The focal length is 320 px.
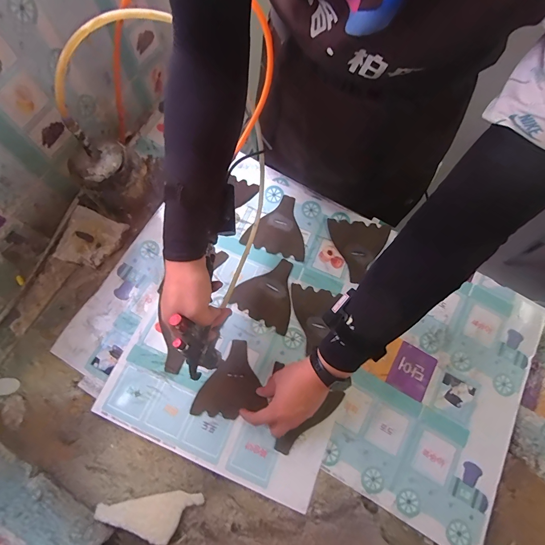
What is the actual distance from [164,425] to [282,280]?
1.034 feet

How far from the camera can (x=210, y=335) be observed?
0.450 meters

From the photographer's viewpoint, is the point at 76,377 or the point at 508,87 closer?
the point at 508,87

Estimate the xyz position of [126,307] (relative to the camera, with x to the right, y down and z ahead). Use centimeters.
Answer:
(-26.6, 6.3, 57.7)

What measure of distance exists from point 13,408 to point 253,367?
401 mm

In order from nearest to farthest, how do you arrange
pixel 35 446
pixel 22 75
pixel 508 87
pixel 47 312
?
pixel 508 87 → pixel 22 75 → pixel 35 446 → pixel 47 312

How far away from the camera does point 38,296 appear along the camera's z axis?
0.573 meters

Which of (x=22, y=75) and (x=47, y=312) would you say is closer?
(x=22, y=75)

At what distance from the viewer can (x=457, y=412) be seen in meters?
0.557

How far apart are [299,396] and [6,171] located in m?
0.562

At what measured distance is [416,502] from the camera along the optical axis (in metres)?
0.508

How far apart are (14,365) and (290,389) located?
1.561 ft

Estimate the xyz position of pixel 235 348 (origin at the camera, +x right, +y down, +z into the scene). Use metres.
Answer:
(-0.066, 0.135, 0.559)

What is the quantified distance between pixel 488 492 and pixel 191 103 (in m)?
0.726

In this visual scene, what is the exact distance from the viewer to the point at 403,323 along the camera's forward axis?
39.7 cm

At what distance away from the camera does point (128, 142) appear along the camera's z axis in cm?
66.0

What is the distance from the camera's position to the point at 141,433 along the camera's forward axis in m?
0.507

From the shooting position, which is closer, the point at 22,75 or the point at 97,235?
the point at 22,75

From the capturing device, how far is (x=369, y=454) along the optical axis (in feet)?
1.730

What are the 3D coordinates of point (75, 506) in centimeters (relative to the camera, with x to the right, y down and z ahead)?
(-30.2, 35.9, 48.4)

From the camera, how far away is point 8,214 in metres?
0.518

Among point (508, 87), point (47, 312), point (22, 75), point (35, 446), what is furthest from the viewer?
point (47, 312)

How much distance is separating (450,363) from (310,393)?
0.295 meters
